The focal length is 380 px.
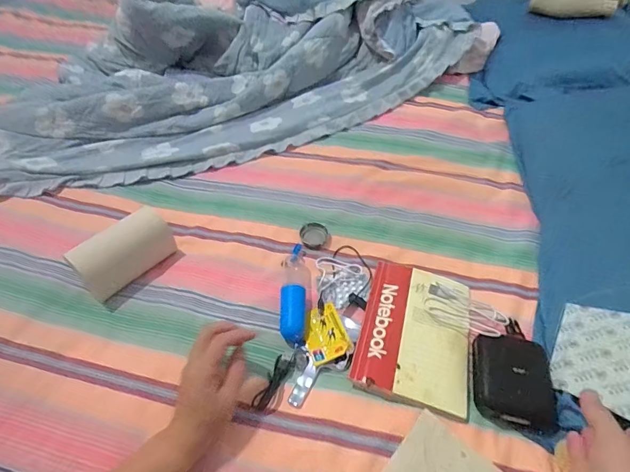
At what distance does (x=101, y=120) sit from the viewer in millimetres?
740

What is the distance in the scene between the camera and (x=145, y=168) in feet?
2.382

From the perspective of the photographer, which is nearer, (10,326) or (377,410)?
(377,410)

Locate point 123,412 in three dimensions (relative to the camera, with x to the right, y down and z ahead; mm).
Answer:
(-226, 209, 445)

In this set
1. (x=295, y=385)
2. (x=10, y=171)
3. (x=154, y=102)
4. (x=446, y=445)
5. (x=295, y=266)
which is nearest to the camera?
(x=446, y=445)

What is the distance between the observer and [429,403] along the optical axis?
0.435 meters

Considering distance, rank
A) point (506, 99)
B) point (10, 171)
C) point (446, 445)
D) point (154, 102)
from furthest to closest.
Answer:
point (506, 99) → point (154, 102) → point (10, 171) → point (446, 445)

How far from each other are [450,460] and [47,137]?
86.3cm

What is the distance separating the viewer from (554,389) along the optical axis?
44.2 cm

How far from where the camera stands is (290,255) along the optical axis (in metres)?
0.585

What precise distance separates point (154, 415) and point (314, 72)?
76.3 cm

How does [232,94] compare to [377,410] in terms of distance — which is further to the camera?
[232,94]

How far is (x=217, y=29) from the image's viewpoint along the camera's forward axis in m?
0.862

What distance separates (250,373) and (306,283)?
15.4 centimetres

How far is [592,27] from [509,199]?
2.100ft

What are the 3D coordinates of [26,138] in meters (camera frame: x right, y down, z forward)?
(-0.557, -0.189, 0.727)

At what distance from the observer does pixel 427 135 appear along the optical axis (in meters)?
0.828

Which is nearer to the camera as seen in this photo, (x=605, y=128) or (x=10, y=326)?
(x=10, y=326)

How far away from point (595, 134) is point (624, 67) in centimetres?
29.3

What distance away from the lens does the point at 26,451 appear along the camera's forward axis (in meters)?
0.434

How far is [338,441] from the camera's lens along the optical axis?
0.417 m

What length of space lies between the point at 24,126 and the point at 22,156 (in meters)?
0.081

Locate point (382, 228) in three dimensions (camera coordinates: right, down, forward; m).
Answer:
(0.115, -0.013, 0.644)
